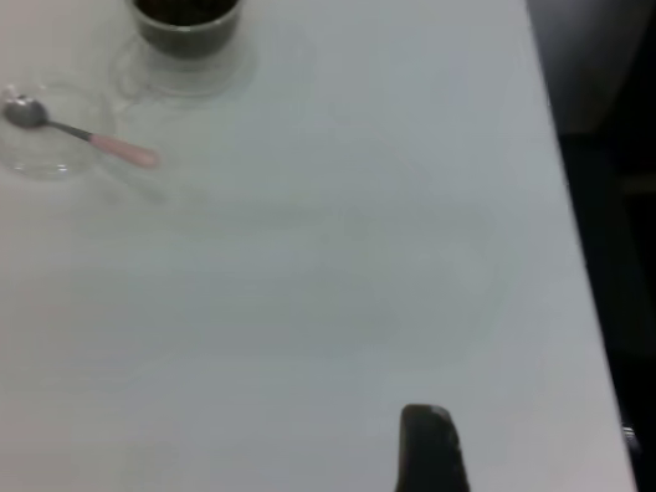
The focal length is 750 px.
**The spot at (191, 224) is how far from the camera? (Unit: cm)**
53 centimeters

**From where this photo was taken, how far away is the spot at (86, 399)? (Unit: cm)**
46 centimeters

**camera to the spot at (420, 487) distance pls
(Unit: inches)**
4 inches

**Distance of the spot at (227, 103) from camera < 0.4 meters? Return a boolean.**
false

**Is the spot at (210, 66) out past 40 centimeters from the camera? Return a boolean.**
true

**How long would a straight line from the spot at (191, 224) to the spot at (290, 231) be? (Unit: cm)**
7 centimeters

